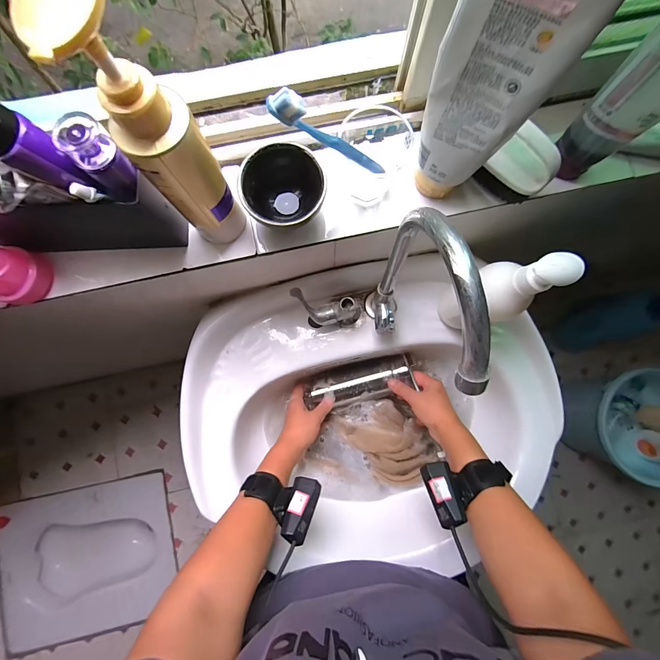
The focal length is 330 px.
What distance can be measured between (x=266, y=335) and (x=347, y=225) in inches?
8.69

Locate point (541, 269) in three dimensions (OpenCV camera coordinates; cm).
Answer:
(19.0, -5.4, 29.6)

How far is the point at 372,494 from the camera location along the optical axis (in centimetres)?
55.6

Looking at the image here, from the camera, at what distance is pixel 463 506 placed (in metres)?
0.383

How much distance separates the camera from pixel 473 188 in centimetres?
37.8

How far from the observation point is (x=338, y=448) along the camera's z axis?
0.565m

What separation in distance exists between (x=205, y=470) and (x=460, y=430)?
36.0cm

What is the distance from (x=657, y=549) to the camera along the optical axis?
119.6cm

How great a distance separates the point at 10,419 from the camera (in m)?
1.021

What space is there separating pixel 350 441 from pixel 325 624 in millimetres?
308

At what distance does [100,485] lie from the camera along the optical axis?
103.4 centimetres

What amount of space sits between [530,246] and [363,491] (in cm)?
146.1

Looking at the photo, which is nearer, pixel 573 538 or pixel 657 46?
pixel 657 46

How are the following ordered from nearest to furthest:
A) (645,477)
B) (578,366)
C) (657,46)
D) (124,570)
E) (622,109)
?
(657,46) < (622,109) < (645,477) < (124,570) < (578,366)

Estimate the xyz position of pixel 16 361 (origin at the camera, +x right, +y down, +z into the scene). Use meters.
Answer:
(-0.935, 0.094, 0.984)

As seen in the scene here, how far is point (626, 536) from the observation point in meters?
1.206

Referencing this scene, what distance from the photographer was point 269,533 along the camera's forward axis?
379 mm

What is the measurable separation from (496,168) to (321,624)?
45.8 centimetres

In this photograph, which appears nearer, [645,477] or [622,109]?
[622,109]

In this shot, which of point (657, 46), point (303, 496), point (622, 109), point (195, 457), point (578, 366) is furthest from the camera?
point (578, 366)

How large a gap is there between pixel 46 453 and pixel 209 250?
43.08 inches

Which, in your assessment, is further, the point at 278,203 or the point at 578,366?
the point at 578,366

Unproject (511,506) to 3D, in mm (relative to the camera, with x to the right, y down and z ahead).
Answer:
(199, 193, 361)
